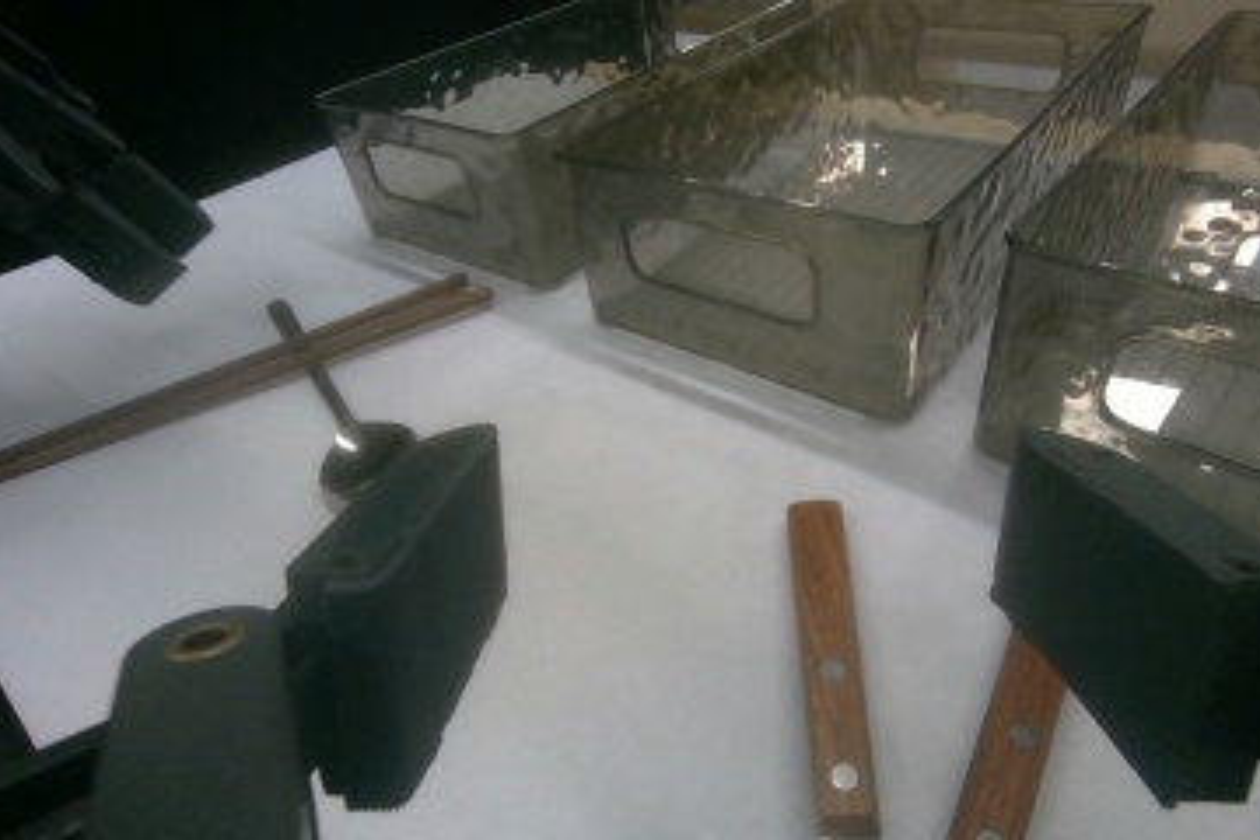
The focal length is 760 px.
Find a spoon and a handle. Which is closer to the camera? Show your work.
Spoon: pixel (369, 442), depth ≈ 26.9 cm
Handle: pixel (845, 785), depth ≈ 16.3 cm
Depths: 16.3 < 26.9
Closer to the camera: handle
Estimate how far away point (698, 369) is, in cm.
30.5
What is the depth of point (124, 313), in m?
0.399
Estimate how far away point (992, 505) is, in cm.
23.6
